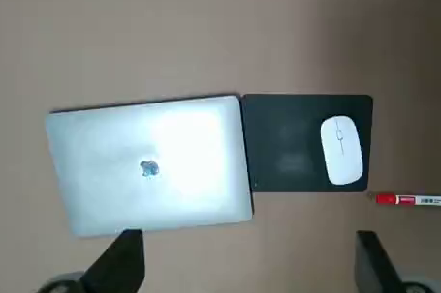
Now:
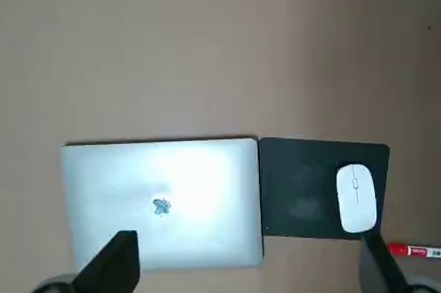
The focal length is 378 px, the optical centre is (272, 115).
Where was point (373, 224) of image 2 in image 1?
[360, 175]
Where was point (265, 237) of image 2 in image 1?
[253, 193]
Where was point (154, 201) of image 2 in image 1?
[142, 164]
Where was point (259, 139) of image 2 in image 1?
[241, 96]
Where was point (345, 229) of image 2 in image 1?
[332, 181]
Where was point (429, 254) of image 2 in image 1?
[418, 202]
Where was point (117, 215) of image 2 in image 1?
[106, 179]
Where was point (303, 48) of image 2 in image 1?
[280, 2]
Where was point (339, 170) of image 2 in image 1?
[323, 123]
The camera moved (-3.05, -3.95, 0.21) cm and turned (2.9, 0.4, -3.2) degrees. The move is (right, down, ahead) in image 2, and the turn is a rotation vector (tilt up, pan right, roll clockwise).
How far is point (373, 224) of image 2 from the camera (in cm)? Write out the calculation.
In image 1: (360, 175)
Lens distortion: small
Without the rotation = (360, 175) rotated by (-2.9, -0.4, 3.2) degrees = (354, 199)
Shift in y = 199 - 224 = -25 px
Pixels from centre = 199 - 115 = 84 px
Depth = (focal length × move down - pixels from centre × move ahead) / shift = (378 × (-3.95) - 84 × 0.21) / (-25) = (-1493.1 - 17.64) / (-25) = -1510.74 / (-25) = 60.4 cm
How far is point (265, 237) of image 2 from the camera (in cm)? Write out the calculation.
In image 1: (253, 193)
Lens distortion: small
Without the rotation = (253, 193) rotated by (-2.9, -0.4, 3.2) degrees = (245, 212)
Shift in y = 212 - 237 = -25 px
Pixels from centre = 212 - 115 = 97 px
Depth = (focal length × move down - pixels from centre × move ahead) / shift = (378 × (-3.95) - 97 × 0.21) / (-25) = (-1493.1 - 20.37) / (-25) = -1513.47 / (-25) = 60.5 cm
